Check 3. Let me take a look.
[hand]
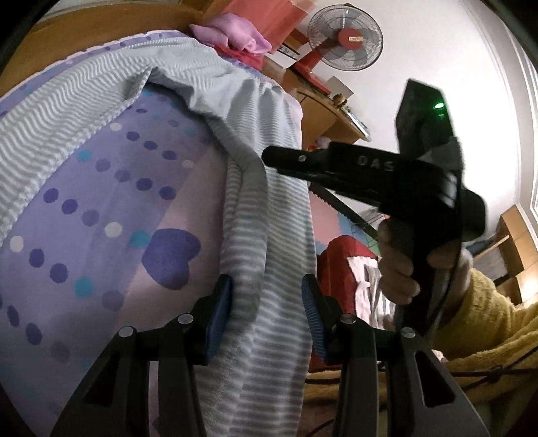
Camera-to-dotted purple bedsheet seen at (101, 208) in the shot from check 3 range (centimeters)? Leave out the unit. 9.8
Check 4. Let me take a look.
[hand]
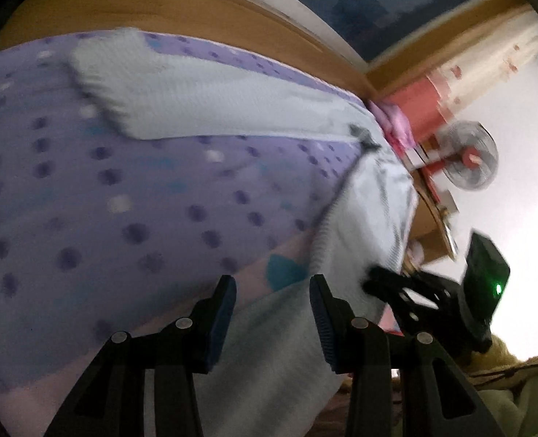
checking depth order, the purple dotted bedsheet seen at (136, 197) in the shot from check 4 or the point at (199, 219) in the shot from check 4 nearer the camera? purple dotted bedsheet seen at (136, 197) in the shot from check 4
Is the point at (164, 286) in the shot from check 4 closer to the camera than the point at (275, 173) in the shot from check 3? Yes.
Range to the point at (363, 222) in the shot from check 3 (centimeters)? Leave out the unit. 210.9
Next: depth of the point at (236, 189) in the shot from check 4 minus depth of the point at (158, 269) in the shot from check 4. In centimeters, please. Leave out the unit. 5.6
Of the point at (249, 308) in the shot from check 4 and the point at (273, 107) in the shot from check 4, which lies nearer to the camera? point at (249, 308) in the shot from check 4
